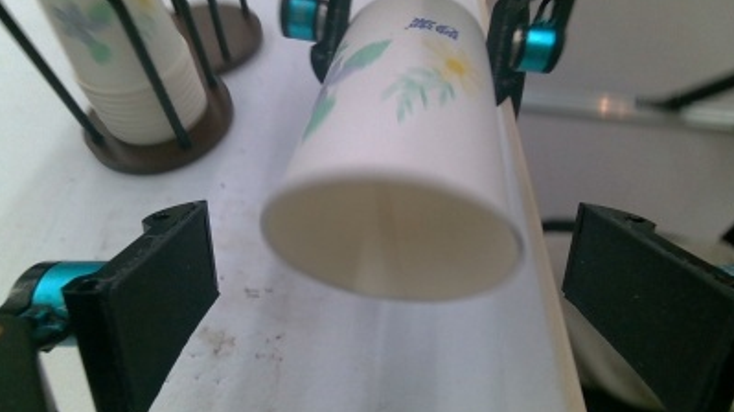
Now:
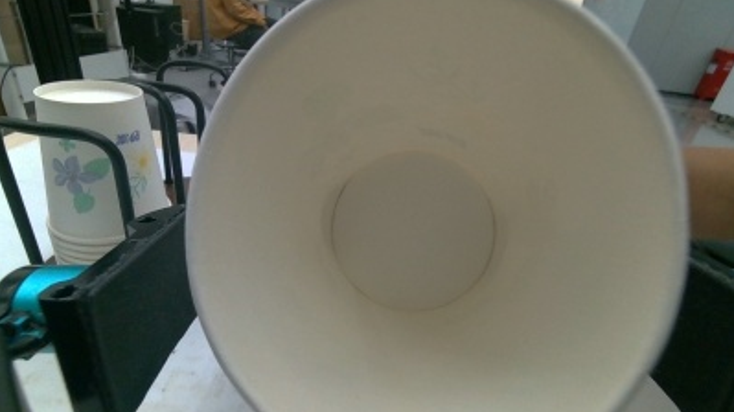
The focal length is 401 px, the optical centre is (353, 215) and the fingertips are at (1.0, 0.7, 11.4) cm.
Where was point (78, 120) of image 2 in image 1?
out of view
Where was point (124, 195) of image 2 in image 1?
[136, 43]
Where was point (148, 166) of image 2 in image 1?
[149, 2]
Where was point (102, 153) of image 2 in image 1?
out of view
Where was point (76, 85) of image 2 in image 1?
out of view
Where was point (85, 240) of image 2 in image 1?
[115, 91]
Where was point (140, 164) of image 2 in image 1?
[141, 2]
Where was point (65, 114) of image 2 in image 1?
out of view
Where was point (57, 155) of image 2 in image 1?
[56, 3]
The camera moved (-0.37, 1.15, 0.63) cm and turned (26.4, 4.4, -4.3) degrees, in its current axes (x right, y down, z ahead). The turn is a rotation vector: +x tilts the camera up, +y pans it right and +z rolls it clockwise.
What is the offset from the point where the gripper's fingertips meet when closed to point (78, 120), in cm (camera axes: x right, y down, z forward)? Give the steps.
In image 1: out of view, so can't triangulate
Depth ≈ 21.0 cm
Right of the camera ≈ -14.6 cm
Down from the camera ≈ -5.0 cm
Offset = (right, down, depth) − fingertips = (-14.6, -5.0, 21.0) − (1.0, 0.7, 11.4) = (-15.6, -5.7, 9.6) cm
Between the fingers? no
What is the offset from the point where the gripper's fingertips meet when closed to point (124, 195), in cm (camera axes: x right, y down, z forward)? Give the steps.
In image 1: (136, 43)
Lens distortion: small, but the point shifts too little to triangulate reliably
Depth ≈ 21.5 cm
Right of the camera = (x − centre x) × depth ÷ focal length = (124 − 353) × 21.5 ÷ 401 = -12.3 cm
Down from the camera = (y − centre y) × depth ÷ focal length = (195 − 215) × 21.5 ÷ 401 = -1.1 cm
Offset = (right, down, depth) − fingertips = (-12.3, -1.1, 21.5) − (1.0, 0.7, 11.4) = (-13.3, -1.8, 10.1) cm
Between the fingers? no
